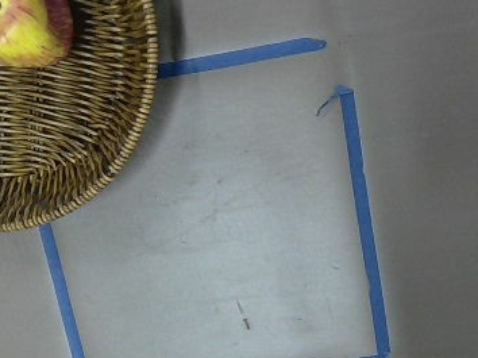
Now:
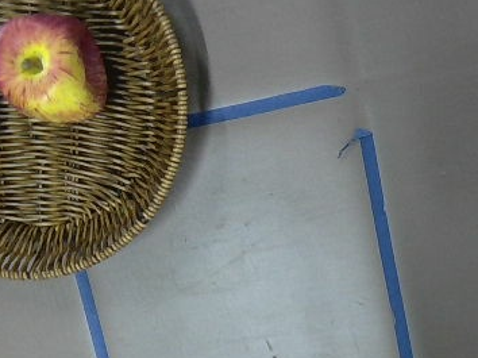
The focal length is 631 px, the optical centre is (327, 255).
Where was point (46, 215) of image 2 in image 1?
[8, 165]
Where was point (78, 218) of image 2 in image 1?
[42, 169]
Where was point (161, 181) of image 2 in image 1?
[128, 133]
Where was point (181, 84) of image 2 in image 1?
[151, 30]
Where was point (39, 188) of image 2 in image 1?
[1, 136]
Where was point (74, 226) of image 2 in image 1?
[38, 177]
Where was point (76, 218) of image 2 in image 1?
[40, 169]
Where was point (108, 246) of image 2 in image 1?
[72, 200]
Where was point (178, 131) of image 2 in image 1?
[148, 81]
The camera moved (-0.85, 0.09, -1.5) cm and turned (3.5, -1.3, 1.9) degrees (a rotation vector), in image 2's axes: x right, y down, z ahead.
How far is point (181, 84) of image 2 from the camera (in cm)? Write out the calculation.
Same point in image 1: (151, 30)
Lens distortion: small
Without the rotation = (151, 30) rotated by (-3.5, 1.3, -1.9) degrees = (163, 79)
Shift in x = 163 − 181 = -18 px
Pixels from centre = 163 − 327 = -164 px
Depth = (focal length × move right − pixels from centre × move ahead) ÷ shift = (631 × (-0.85) − (-164) × (-1.5)) ÷ (-18) = (-536.35 − 246) ÷ (-18) = -782.35 ÷ (-18) = 43.5 cm
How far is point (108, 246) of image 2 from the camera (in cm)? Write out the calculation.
Same point in image 1: (72, 200)
Lens distortion: small
Without the rotation = (72, 200) rotated by (-3.5, 1.3, -1.9) degrees = (88, 247)
Shift in x = 88 − 108 = -20 px
Pixels from centre = 88 − 327 = -239 px
Depth = (focal length × move right − pixels from centre × move ahead) ÷ shift = (631 × (-0.85) − (-239) × (-1.5)) ÷ (-20) = (-536.35 − 358.5) ÷ (-20) = -894.85 ÷ (-20) = 44.7 cm
